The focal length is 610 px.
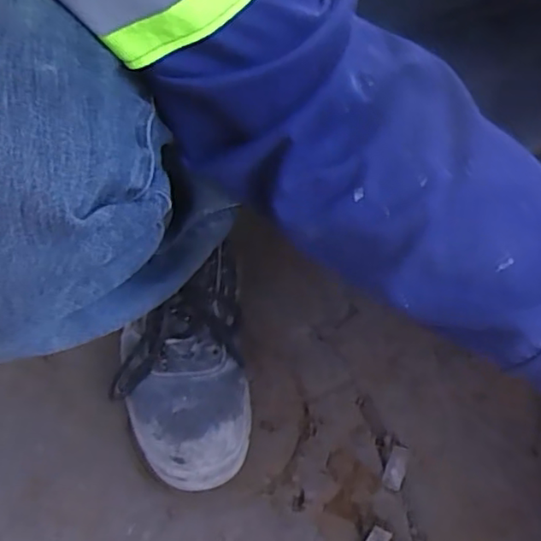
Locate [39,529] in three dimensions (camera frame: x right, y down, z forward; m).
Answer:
(-0.200, 0.225, 0.530)

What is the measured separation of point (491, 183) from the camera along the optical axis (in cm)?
28.0

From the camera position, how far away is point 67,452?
1.851ft

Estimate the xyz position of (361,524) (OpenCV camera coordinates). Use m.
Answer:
(0.080, 0.224, 0.537)

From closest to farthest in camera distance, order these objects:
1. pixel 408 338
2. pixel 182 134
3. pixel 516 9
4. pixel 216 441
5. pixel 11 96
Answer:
pixel 11 96, pixel 182 134, pixel 516 9, pixel 216 441, pixel 408 338

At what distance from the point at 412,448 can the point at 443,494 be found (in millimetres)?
47

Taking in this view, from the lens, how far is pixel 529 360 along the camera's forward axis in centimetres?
27.7

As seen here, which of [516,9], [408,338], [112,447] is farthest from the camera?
[408,338]

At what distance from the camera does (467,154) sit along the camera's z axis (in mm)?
283

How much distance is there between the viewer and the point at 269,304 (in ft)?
2.06

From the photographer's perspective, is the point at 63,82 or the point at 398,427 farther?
the point at 398,427

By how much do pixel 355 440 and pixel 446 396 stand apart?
0.10m

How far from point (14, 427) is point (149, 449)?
0.471 ft

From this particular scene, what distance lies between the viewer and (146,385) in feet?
1.77

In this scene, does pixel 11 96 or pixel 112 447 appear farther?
pixel 112 447

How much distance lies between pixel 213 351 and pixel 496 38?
1.081 ft

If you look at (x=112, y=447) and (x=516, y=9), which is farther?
(x=112, y=447)

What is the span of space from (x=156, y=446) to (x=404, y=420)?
23.4cm

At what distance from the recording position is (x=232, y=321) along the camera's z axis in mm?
560

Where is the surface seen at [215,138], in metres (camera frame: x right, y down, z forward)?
(-0.023, -0.056, 0.263)

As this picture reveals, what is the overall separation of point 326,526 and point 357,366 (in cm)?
15.5

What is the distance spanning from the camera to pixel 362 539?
532 millimetres

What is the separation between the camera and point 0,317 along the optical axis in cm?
18.5
